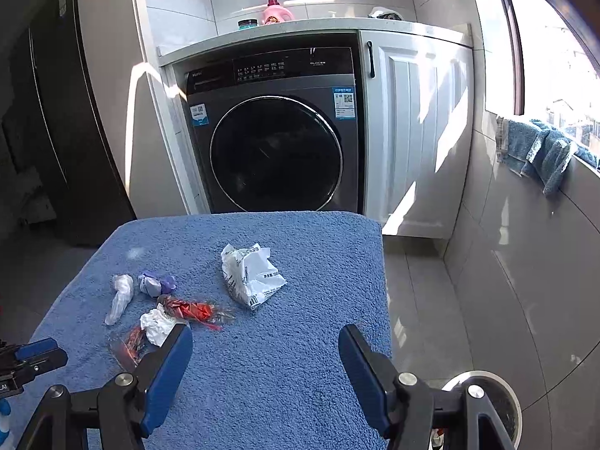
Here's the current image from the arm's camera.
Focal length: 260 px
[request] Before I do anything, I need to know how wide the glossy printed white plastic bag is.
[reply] 0.069 metres
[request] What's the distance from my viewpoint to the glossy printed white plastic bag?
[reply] 0.329 metres
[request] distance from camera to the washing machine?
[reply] 0.787 metres
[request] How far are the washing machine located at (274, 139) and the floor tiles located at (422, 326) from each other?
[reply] 0.820 metres
